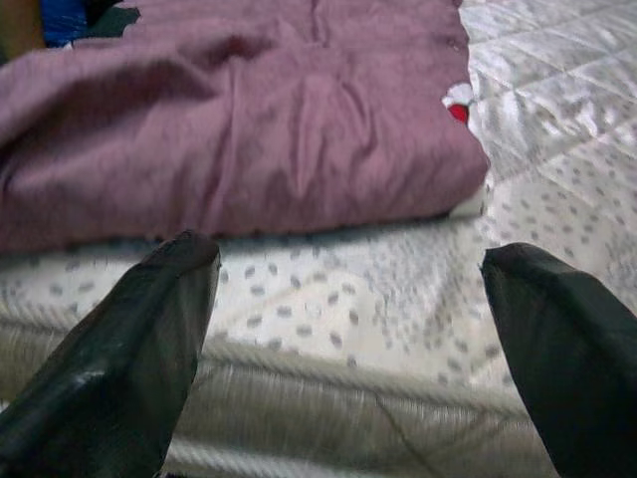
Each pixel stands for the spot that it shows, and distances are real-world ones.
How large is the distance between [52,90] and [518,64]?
0.472m

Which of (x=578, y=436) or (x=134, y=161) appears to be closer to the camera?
(x=578, y=436)

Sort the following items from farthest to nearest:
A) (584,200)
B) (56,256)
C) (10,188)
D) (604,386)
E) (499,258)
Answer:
(584,200)
(56,256)
(10,188)
(499,258)
(604,386)

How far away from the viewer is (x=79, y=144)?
0.661 feet

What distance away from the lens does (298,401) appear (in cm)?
20.6

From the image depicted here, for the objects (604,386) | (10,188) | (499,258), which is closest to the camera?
(604,386)

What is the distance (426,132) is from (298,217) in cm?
9.7

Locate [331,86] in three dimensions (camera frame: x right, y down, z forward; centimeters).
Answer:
(0.8, -9.5, 25.2)

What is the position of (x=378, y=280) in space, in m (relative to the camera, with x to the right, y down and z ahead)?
(0.037, 0.027, 0.247)

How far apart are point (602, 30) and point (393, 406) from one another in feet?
2.062

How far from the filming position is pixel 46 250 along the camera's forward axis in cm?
23.3

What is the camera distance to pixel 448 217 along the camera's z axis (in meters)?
0.286

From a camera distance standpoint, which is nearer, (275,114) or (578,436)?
(578,436)

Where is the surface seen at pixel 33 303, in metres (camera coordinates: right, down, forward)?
(-0.154, 0.036, 0.215)

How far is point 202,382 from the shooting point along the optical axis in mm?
208

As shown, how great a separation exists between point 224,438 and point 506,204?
0.253 m

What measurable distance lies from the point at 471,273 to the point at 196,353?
0.693 feet

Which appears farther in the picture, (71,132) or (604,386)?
(71,132)

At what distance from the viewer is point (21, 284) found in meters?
0.221

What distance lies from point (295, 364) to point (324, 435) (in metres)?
0.042

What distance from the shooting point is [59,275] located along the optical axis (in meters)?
0.226

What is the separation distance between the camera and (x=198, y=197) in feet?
0.718

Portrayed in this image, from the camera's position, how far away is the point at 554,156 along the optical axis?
353 mm
